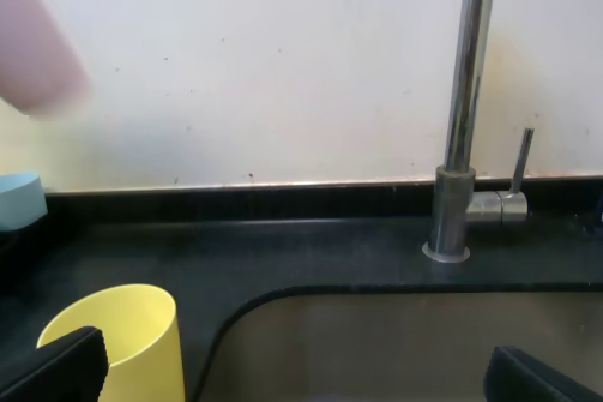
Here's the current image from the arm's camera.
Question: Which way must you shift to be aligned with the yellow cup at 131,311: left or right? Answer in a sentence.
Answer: With the gripper as reference, the yellow cup at 131,311 sits to the left.

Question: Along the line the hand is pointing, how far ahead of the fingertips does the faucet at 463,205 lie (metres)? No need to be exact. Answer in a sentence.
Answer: Ignoring sideways offset, the faucet at 463,205 is ahead of the fingertips along the tool axis by 0.28 metres.

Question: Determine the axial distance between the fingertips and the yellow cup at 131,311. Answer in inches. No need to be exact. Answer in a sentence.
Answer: The yellow cup at 131,311 lies ahead of the gripper tips, along the gripper axis, by 5 inches.

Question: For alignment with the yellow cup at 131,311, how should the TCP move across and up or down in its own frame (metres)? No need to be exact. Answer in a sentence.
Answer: To center the yellow cup at 131,311 on the tool axis, the gripper moves 0.12 metres to the left and 0.11 metres down.

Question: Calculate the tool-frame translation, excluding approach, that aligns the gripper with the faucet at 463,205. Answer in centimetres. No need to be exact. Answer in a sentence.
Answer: To line the gripper up with the faucet at 463,205 in its own frame, it should move 16 centimetres to the right and 9 centimetres down.

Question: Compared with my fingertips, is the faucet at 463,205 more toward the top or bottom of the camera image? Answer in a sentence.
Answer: The faucet at 463,205 is closer to the top edge than the fingertips.

